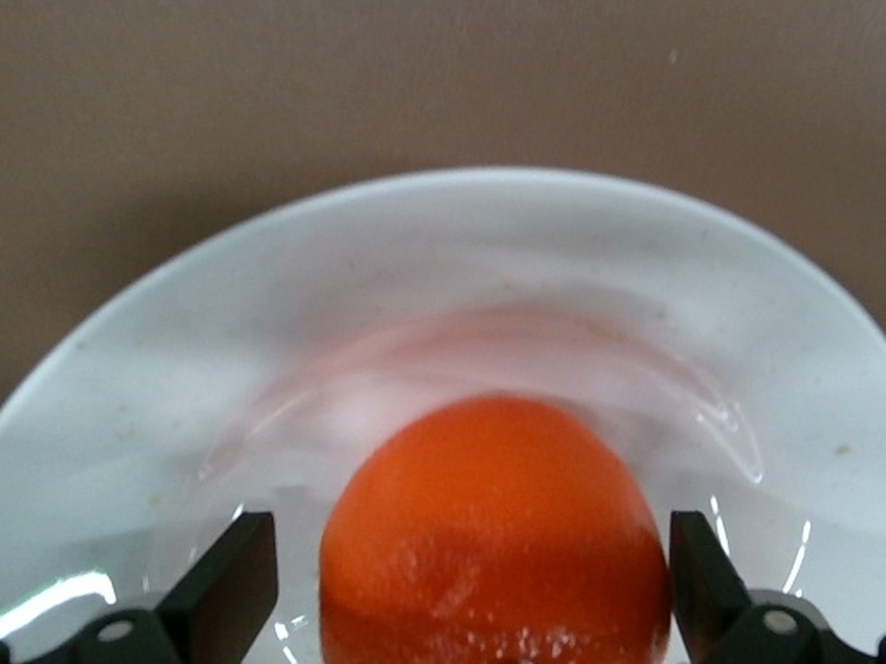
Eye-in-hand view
From where this photo was taken, how far away is the orange? Use cm. Round it. Write numbers in words.
Answer: Twelve centimetres
From where this photo was taken, how far away is the white plate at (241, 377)? Use cm. Round it. Write numbers in words.
Answer: Fourteen centimetres
Which vertical adjustment, up or down in the camera picture, aims the jaws straight at the white plate?
Answer: Up
How far left or right of the fingertips is the white plate? Use cm. Round it. Write numbers in words.
Answer: Five centimetres to the left
